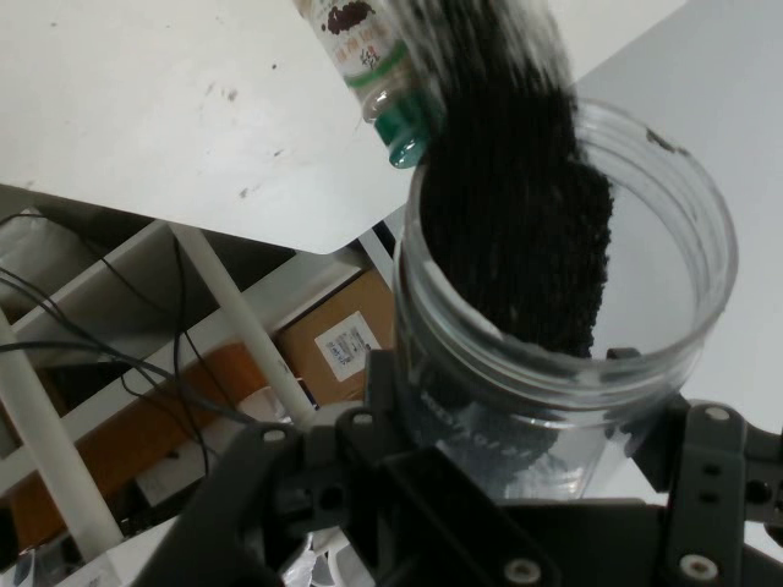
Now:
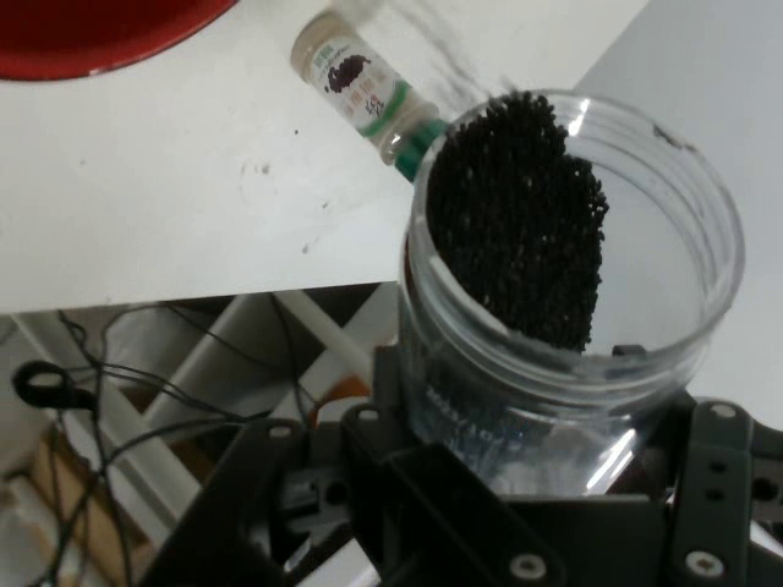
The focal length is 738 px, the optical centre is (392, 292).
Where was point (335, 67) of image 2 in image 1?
[338, 8]
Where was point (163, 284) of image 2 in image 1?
[92, 185]
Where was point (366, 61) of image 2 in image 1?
[371, 11]
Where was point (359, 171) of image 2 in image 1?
[320, 128]
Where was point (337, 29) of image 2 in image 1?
out of view
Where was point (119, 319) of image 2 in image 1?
[5, 225]
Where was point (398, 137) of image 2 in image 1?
[384, 96]
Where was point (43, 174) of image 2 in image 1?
[7, 25]
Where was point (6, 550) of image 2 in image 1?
out of view
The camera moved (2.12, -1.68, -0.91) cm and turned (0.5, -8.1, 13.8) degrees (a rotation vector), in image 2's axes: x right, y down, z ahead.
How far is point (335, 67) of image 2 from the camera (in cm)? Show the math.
In image 1: (338, 8)
Lens distortion: small
With the camera's turn undone = (338, 8) rotated by (-0.5, 8.1, -13.8) degrees = (377, 26)
Shift in x = 377 - 335 = 42 px
Pixels from centre = 377 - 392 = -15 px
Depth = (focal length * move right - pixels from centre * move ahead) / shift = (738 * 2.12 - (-15) * (-0.91)) / 42 = (1564.56 - 13.65) / 42 = 1550.91 / 42 = 36.9 cm
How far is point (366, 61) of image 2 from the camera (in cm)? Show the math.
In image 1: (371, 11)
Lens distortion: small
With the camera's turn undone = (371, 11) rotated by (-0.5, 8.1, -13.8) degrees = (409, 19)
Shift in x = 409 - 366 = 43 px
Pixels from centre = 409 - 392 = 17 px
Depth = (focal length * move right - pixels from centre * move ahead) / shift = (738 * 2.12 - 17 * (-0.91)) / 43 = (1564.56 - (-15.47)) / 43 = 1580.03 / 43 = 36.7 cm
